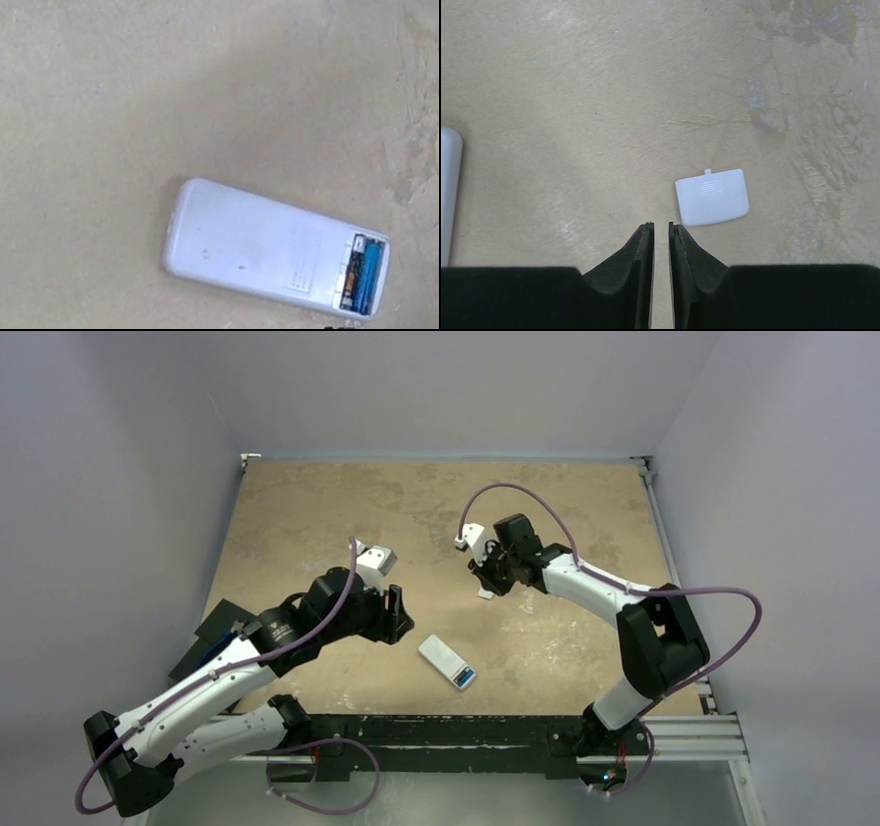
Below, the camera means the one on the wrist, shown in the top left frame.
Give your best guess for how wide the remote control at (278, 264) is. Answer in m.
0.053 meters.

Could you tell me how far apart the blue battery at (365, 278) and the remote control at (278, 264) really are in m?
0.058 meters.

